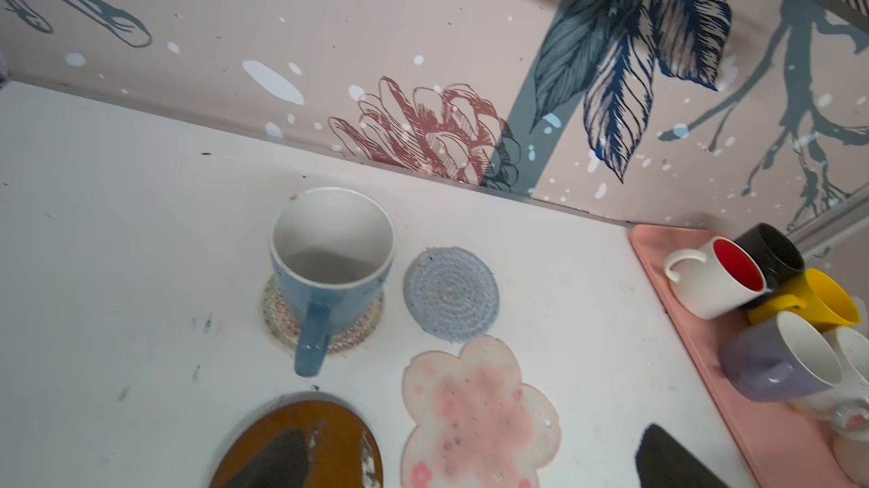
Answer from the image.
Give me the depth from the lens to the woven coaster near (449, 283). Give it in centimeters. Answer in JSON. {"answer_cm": 37.9}
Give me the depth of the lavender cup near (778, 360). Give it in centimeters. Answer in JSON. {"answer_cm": 39.6}
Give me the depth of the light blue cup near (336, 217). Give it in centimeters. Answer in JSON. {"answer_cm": 27.0}
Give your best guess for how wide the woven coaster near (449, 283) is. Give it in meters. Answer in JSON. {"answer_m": 0.106}
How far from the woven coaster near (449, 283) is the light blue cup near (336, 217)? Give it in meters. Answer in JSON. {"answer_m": 0.149}
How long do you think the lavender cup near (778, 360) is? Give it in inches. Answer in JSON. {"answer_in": 4.7}
